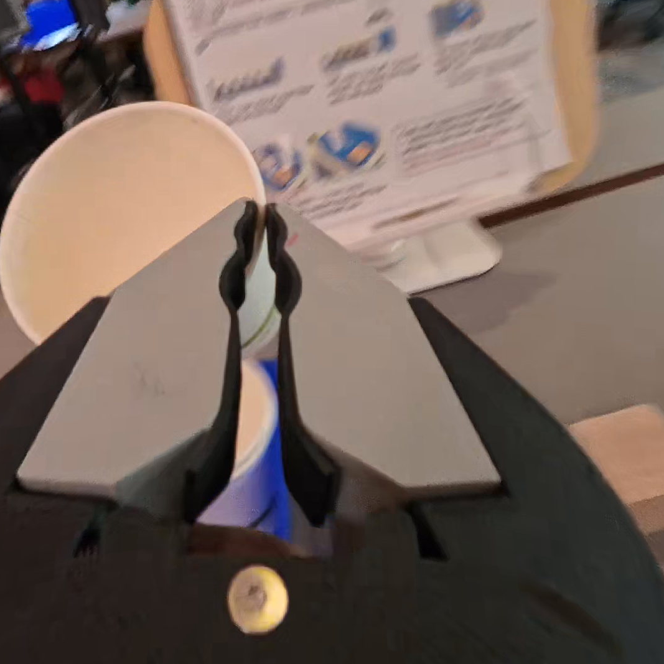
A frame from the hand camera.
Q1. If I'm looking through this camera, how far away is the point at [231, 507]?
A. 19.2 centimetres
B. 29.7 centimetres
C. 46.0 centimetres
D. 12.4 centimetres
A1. B

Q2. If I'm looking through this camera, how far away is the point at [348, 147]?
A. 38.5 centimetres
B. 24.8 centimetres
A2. A

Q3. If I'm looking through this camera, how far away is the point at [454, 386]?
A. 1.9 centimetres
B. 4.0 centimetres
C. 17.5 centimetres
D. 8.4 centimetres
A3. D

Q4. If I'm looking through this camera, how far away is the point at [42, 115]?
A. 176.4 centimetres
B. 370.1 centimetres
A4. A

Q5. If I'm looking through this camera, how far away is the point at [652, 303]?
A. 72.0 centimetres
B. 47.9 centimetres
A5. B

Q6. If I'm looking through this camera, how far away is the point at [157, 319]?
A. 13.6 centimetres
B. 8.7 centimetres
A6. B

